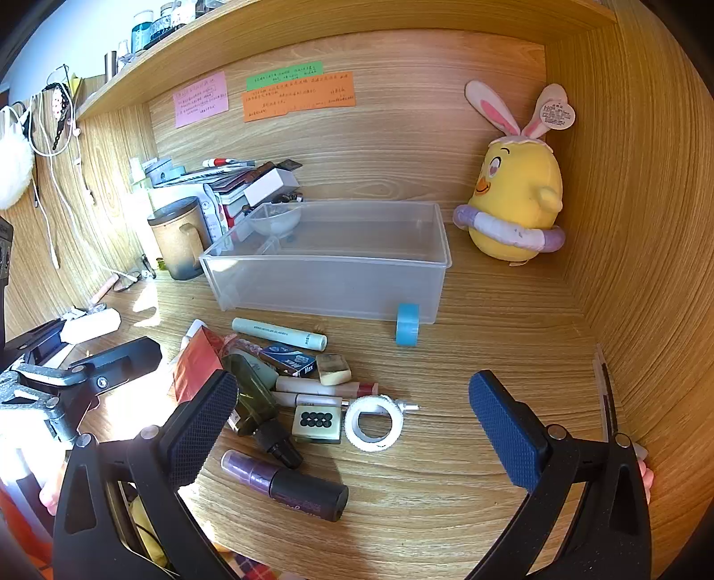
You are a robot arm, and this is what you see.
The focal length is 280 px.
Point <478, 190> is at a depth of 0.321 metres.
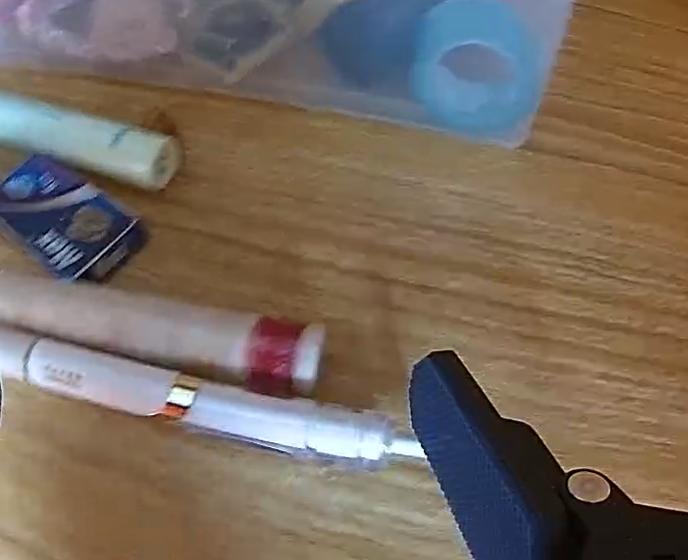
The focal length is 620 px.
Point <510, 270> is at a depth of 0.162 metres.
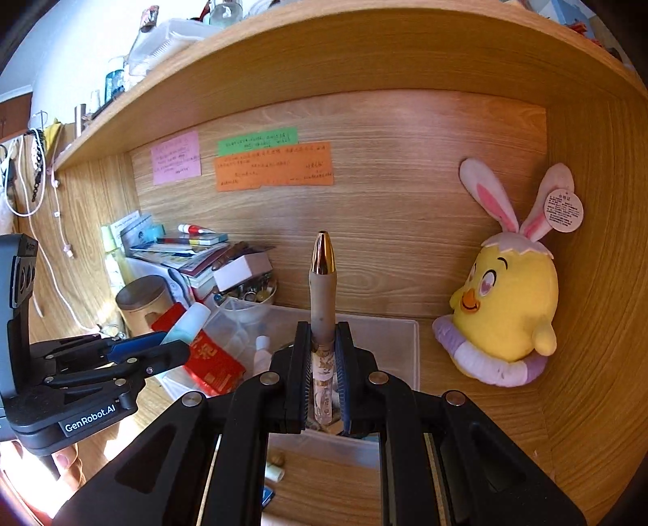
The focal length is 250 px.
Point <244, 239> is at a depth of 0.426 metres.
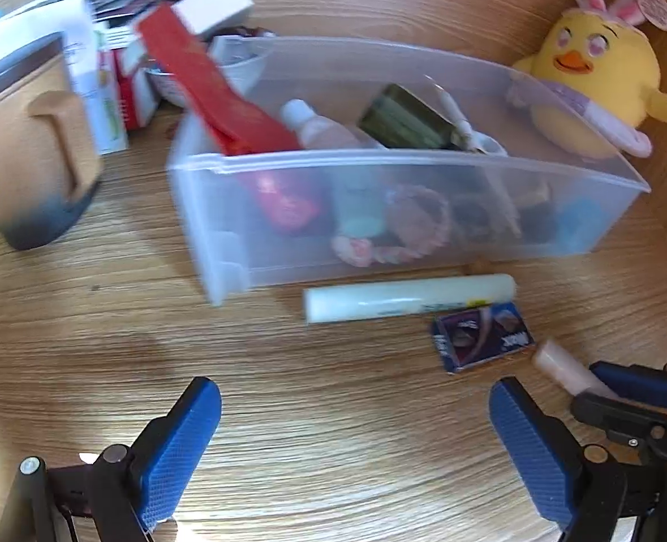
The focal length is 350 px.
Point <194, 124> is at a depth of 0.108 metres.
